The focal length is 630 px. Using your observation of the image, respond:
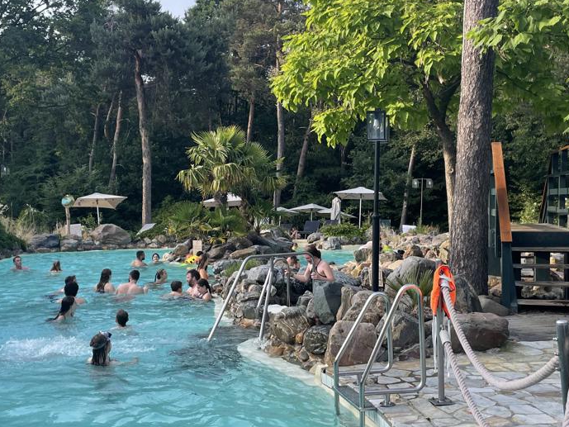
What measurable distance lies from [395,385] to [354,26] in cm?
707

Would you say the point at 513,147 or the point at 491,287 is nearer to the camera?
the point at 491,287

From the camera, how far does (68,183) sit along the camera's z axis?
34.6m

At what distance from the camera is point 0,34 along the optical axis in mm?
35936

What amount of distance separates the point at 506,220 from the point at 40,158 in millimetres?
33357

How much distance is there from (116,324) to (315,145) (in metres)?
29.2

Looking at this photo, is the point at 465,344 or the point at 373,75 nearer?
the point at 465,344

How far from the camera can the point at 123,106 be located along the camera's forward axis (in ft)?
128

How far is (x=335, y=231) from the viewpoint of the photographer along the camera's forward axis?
29333 millimetres

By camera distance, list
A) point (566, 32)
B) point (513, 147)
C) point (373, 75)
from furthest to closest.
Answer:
point (513, 147), point (373, 75), point (566, 32)

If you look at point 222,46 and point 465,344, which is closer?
point 465,344

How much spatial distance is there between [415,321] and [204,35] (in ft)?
99.2

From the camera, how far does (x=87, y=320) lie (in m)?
11.9

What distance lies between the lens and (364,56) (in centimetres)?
1185

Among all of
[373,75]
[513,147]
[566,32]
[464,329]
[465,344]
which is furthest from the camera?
[513,147]

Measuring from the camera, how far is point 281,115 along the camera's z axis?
35.6 metres

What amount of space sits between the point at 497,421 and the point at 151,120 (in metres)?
34.0

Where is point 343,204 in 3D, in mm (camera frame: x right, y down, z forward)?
(3376, -495, 36075)

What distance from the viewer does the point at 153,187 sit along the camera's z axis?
38.0 metres

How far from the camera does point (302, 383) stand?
750 cm

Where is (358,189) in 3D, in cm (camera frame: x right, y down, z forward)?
(371, -118, 3178)

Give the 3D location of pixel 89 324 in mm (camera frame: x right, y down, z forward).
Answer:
(-3616, 2069, 11501)

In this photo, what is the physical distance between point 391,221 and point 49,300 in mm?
23362
